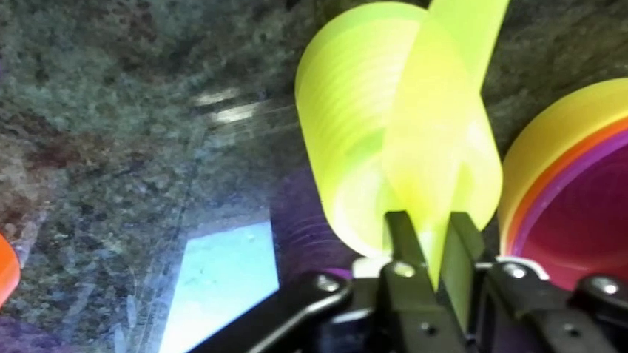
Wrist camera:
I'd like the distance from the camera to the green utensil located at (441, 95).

14.7 cm

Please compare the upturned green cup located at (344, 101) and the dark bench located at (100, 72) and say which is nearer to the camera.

the upturned green cup

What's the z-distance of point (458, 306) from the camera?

14.3 cm

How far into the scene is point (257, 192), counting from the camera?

26.7 cm

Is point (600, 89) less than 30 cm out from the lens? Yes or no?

yes

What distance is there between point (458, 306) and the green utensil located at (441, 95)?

5.7 cm

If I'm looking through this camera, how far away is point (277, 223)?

27.8 cm

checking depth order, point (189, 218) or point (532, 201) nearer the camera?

point (532, 201)

